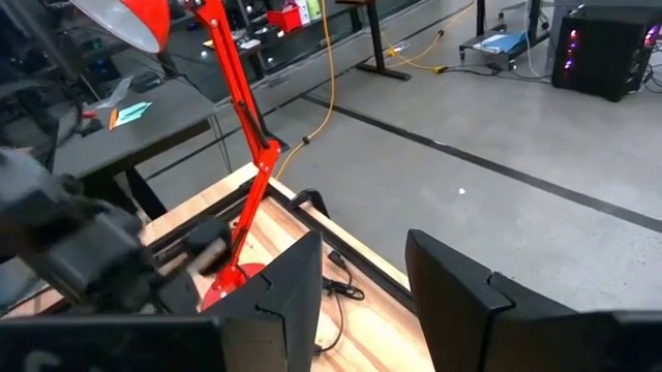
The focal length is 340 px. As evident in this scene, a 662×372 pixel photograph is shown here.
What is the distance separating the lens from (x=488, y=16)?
12.041 feet

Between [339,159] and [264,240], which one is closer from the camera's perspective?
[264,240]

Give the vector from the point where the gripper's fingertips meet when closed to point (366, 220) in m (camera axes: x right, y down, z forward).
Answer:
(0.155, 0.177, 1.814)

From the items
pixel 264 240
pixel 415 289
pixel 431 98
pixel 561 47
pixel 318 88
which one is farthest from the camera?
pixel 318 88

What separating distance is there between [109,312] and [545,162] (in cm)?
220.6

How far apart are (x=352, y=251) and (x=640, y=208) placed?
170.2 cm

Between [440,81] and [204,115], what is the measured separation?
258.1 centimetres

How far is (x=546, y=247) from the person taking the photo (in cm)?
153.0

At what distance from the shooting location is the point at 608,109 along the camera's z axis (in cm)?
220.4

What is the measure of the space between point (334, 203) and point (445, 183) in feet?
2.23

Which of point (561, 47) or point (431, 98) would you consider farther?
point (431, 98)

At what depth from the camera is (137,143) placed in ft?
3.04

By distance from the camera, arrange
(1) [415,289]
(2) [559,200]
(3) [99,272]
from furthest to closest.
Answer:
(2) [559,200] > (3) [99,272] > (1) [415,289]

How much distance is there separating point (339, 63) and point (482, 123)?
2.14m

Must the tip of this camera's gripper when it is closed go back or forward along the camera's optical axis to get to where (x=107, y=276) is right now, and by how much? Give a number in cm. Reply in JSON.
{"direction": "forward", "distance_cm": 14.4}

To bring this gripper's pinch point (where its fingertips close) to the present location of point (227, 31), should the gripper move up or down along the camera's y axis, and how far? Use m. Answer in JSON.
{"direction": "up", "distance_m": 0.219}

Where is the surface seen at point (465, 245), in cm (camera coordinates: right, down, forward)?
(62.8, 28.9, 164.1)

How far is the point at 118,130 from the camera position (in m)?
1.01

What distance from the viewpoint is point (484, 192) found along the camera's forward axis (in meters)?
1.88

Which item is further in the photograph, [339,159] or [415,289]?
[339,159]

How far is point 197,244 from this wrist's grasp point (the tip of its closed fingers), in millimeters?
237

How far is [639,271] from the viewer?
4.440 ft

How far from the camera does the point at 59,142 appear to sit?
3.433 feet

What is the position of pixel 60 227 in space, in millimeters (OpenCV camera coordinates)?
(-211, 32, 253)

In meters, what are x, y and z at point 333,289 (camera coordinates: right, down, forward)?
(-0.007, 0.176, 0.570)

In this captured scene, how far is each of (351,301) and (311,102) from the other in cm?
297.2

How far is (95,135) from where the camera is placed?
3.332 feet
